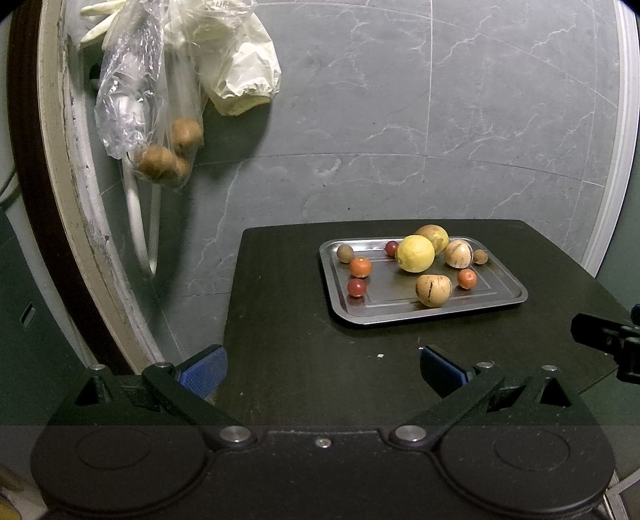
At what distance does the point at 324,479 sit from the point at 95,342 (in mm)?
673

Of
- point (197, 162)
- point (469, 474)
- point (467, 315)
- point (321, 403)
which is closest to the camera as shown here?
point (469, 474)

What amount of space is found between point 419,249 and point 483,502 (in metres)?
0.399

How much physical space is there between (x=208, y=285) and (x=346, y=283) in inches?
14.27

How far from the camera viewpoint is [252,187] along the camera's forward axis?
52.5 cm

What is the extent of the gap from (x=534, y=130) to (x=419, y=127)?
12.43 inches

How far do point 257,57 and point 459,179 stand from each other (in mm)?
462

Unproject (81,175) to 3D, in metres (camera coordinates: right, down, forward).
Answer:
(-0.395, -0.161, 0.340)

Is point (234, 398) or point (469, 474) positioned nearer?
point (469, 474)

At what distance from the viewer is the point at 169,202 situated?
50.9cm

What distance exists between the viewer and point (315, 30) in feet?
1.237

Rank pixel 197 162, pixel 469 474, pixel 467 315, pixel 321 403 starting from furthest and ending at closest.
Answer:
pixel 197 162 > pixel 467 315 > pixel 321 403 > pixel 469 474

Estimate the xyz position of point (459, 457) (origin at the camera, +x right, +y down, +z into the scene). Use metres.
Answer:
(0.026, 0.036, 0.046)

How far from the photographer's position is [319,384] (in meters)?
0.276

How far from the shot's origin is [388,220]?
593 millimetres

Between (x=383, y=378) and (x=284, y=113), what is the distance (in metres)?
0.440

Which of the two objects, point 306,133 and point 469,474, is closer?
point 469,474

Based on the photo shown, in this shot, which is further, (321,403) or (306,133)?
(306,133)

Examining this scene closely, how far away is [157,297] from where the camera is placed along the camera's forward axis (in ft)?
2.032

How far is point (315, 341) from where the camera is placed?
0.323 meters

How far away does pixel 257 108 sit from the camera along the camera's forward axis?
44.5 cm

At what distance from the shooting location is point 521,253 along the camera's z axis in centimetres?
49.2

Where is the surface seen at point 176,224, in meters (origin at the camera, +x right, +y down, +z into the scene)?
(-0.298, -0.100, 0.538)
